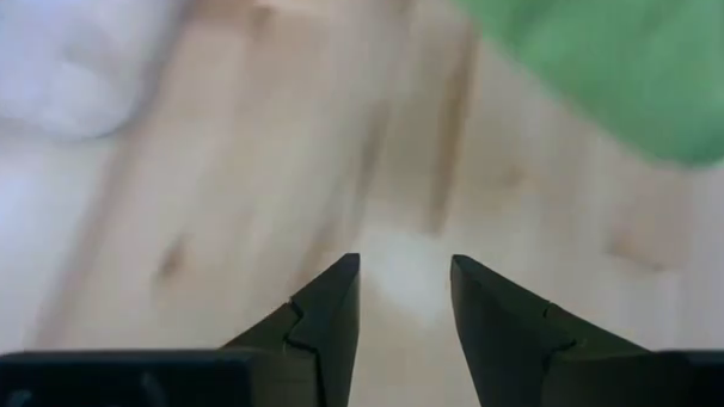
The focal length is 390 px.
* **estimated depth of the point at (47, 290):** 18.0 centimetres.
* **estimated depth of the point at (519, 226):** 20.1 centimetres.
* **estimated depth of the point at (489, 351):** 7.9 centimetres.
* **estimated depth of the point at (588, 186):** 20.9 centimetres.
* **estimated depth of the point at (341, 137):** 20.7 centimetres.
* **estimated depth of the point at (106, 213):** 19.0 centimetres.
